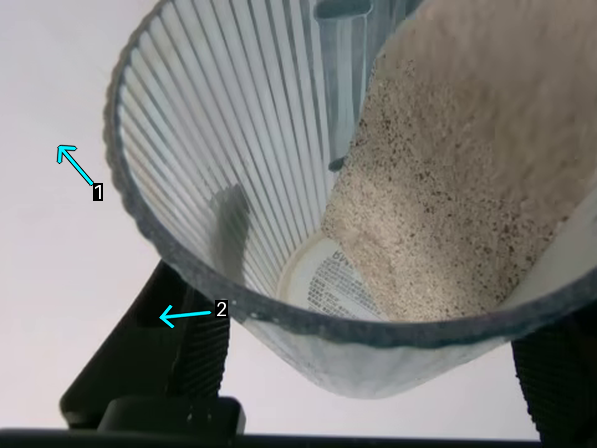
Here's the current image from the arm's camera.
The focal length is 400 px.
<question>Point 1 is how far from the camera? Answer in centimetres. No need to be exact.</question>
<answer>38</answer>
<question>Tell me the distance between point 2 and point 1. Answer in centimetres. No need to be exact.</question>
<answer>36</answer>
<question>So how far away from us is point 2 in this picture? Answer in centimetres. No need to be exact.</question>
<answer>8</answer>
